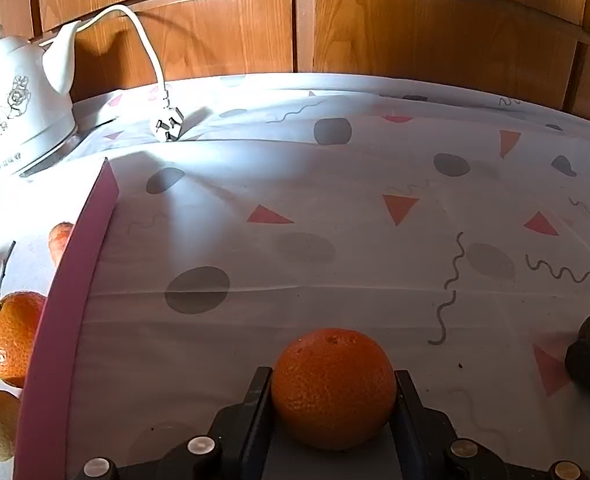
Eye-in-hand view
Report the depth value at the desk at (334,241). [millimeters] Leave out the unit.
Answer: 186
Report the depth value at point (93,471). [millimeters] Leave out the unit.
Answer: 59
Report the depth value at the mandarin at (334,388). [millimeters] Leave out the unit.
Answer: 90
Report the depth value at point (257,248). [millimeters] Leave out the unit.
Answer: 181
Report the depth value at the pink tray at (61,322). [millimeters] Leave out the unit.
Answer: 120
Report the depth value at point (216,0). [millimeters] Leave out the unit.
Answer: 351
